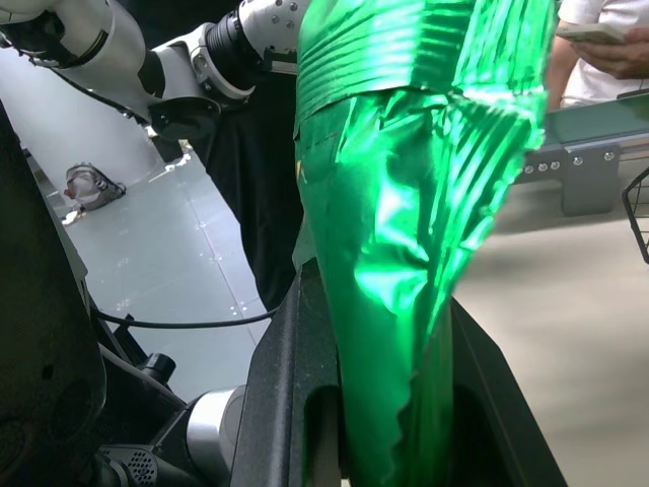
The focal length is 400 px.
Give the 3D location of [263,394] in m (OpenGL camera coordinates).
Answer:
(-0.008, -0.023, -0.061)

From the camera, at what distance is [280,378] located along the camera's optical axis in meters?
0.06

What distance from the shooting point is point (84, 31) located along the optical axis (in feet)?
0.83

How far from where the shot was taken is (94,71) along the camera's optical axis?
0.27 m

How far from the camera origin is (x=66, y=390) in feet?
0.68

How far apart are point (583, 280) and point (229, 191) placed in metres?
0.59

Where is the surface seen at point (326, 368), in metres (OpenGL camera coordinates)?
(0.001, -0.019, -0.062)

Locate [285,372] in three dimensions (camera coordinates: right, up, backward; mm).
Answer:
(-5, -20, -62)

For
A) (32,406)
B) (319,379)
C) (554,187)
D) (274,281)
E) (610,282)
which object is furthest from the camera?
(274,281)

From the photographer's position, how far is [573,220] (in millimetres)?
384

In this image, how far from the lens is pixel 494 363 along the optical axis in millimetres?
68

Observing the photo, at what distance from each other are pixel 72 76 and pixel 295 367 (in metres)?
0.30

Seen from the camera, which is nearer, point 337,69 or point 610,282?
point 337,69

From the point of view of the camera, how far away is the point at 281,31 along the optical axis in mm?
300

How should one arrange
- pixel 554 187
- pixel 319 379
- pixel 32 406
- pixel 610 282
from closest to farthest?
pixel 319 379 → pixel 32 406 → pixel 610 282 → pixel 554 187

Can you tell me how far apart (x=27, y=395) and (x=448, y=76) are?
0.23m

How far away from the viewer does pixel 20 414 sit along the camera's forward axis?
18.6 centimetres

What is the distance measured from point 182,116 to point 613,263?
1.226ft

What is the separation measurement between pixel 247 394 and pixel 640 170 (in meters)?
0.44

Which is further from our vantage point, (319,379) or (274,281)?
(274,281)

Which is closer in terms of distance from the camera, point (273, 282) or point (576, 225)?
point (576, 225)

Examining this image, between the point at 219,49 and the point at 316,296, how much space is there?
30.4cm

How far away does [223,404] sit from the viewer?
13.96 inches
